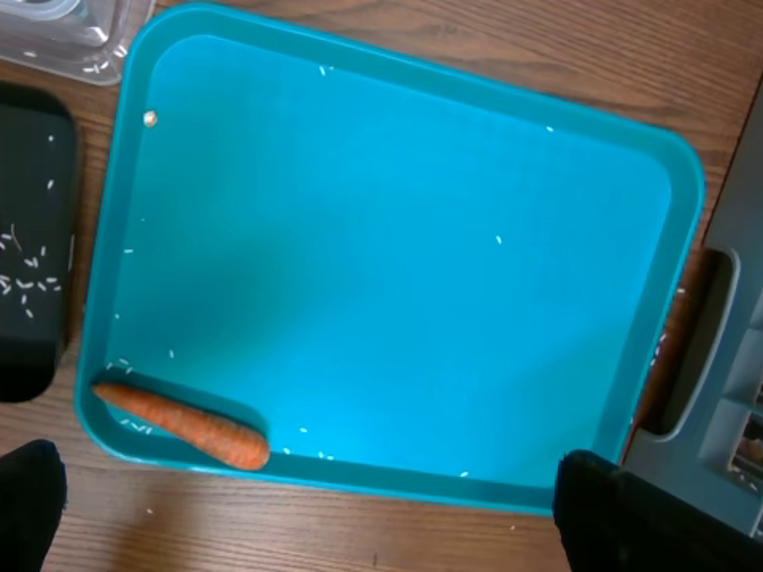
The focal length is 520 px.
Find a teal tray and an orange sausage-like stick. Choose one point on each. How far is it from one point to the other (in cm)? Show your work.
Teal tray: pixel (396, 231), depth ≈ 36.2 cm
Orange sausage-like stick: pixel (231, 442), depth ≈ 35.0 cm
Difference across the image ≈ 18.4 cm
Depth difference = 36.2 - 35.0 = 1.2 cm
Distance = √(difference across the image² + depth difference²) = √(18.4² + 1.2²) = 18.4 cm
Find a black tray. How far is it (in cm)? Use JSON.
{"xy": [8, 121], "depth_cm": 31.5}
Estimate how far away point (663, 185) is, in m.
0.38
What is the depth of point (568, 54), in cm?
35.6
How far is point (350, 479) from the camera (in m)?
0.39
